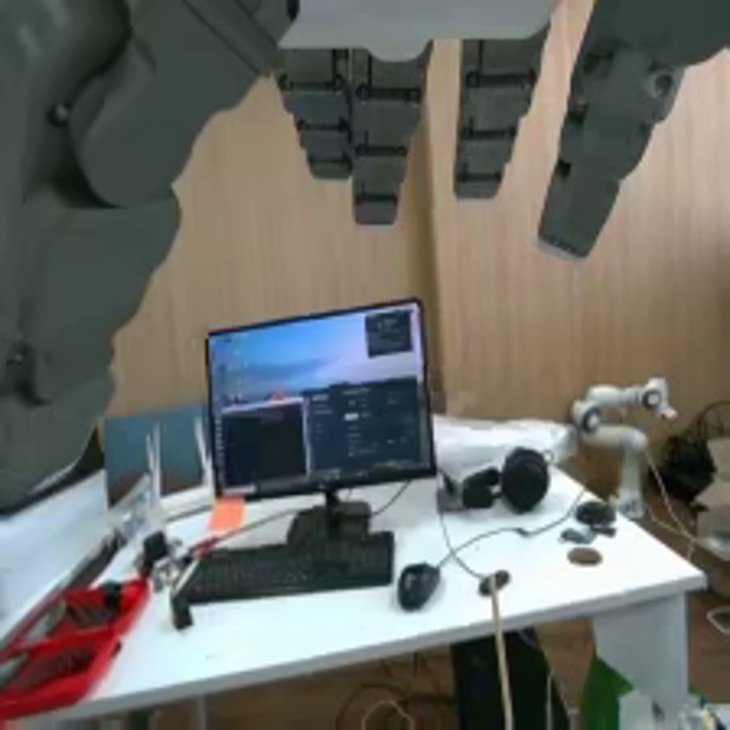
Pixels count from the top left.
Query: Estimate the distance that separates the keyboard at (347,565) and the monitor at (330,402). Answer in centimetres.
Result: 29.6 cm
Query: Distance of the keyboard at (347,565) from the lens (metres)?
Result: It's 0.897 m away.
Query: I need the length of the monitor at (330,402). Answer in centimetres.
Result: 51.4 cm, roughly.
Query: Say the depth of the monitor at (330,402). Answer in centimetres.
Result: The depth is 107.0 cm.
